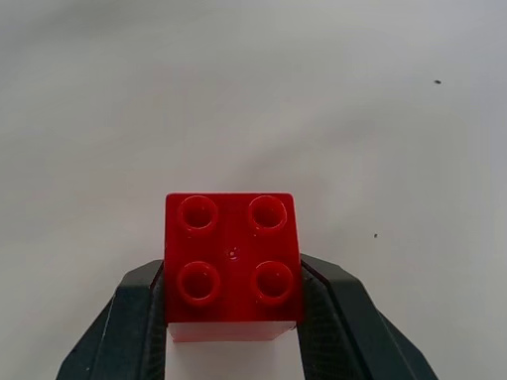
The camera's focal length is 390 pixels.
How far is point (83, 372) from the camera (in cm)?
6.2
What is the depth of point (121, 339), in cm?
6.6
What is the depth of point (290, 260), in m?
0.088
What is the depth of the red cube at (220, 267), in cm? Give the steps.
Actual size: about 3.0 cm
Edges: (164, 267), (300, 267)
Size in the image = 300 - 164 = 136 px
Distance = focal length * actual size / size in the image = 390 * 3.0 / 136 = 8.6 cm
